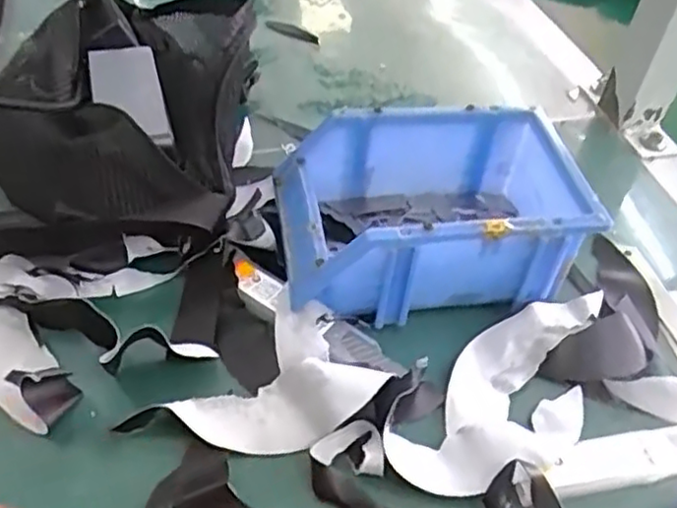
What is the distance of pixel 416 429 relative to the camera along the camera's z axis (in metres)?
0.369

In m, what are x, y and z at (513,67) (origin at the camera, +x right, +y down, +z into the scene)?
(0.182, -0.194, 0.707)

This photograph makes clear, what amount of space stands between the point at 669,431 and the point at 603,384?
0.134 ft

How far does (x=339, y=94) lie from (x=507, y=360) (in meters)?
0.314

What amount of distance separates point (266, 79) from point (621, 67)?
0.303m

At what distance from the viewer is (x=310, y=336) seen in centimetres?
38.9

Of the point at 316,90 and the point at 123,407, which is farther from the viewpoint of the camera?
the point at 316,90

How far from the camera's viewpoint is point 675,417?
37.4cm

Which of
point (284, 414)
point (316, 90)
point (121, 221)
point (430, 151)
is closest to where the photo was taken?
point (284, 414)

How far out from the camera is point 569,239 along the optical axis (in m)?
0.381

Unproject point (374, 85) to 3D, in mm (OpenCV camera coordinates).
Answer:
(33, -156, 627)

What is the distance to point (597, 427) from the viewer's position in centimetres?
36.8

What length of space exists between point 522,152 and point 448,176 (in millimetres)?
54

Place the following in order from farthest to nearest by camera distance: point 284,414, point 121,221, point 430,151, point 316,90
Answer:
point 316,90, point 430,151, point 121,221, point 284,414

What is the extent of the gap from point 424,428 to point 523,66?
46.4 cm

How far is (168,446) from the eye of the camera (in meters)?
0.349

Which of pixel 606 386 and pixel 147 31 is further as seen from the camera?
pixel 147 31

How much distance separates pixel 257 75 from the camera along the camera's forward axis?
592 mm

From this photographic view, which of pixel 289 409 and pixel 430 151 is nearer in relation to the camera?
pixel 289 409

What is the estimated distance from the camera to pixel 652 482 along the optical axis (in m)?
0.352

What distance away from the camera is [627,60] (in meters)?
0.561

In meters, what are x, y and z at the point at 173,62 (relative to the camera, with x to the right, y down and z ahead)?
(-0.152, -0.176, 0.626)

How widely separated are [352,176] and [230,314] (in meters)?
0.133
